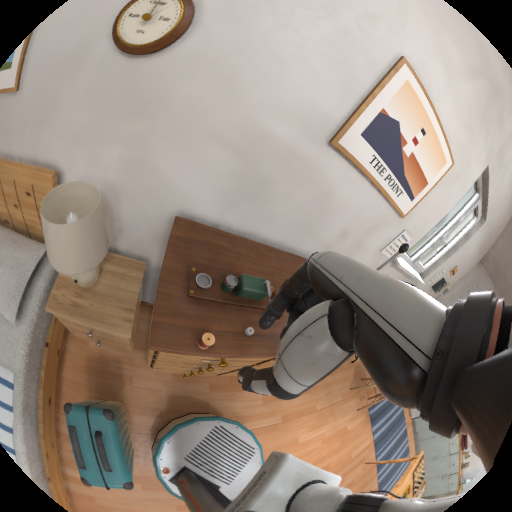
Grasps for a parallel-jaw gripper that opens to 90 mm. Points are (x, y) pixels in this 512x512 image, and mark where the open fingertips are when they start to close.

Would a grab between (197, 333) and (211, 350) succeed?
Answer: Yes

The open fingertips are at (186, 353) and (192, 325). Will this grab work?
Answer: No

